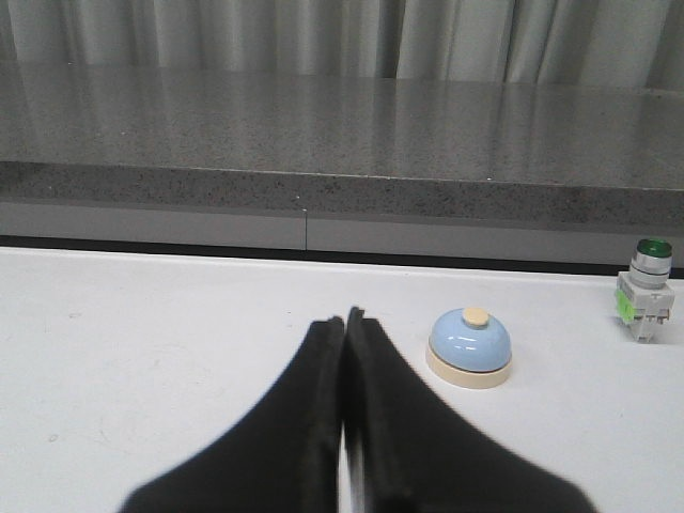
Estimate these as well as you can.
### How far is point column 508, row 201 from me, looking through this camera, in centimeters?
50.5cm

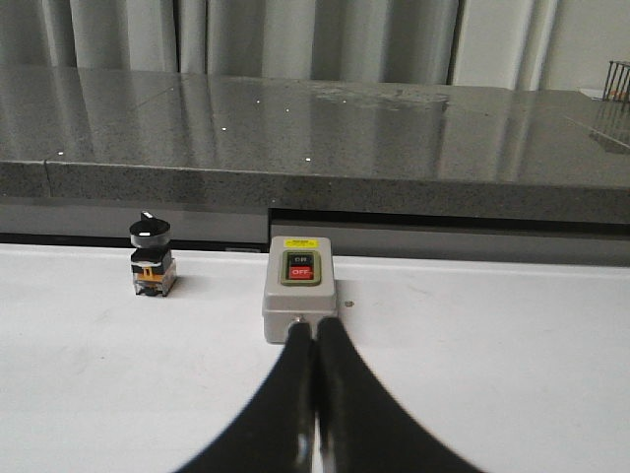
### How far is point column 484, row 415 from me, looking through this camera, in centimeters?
34.1cm

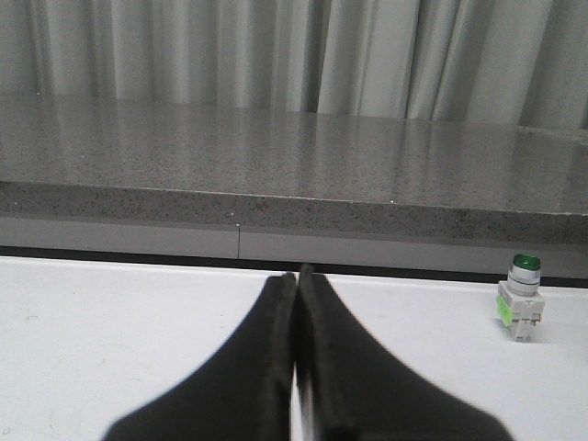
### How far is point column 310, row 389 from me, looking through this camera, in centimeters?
8.0cm

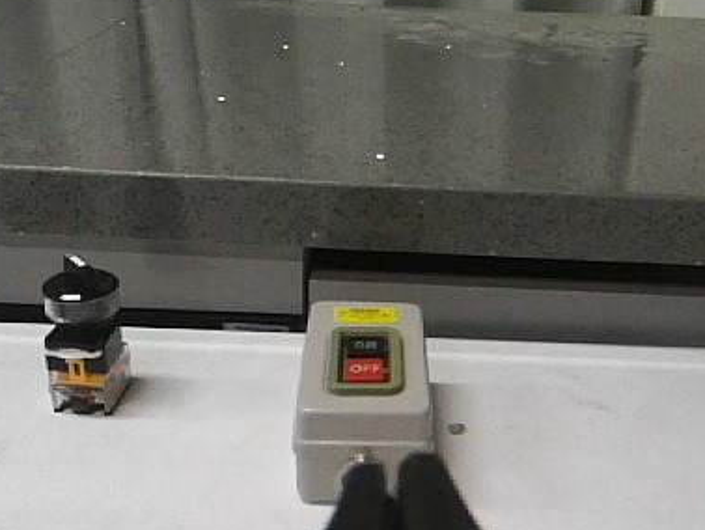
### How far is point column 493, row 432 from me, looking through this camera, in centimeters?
45.5cm

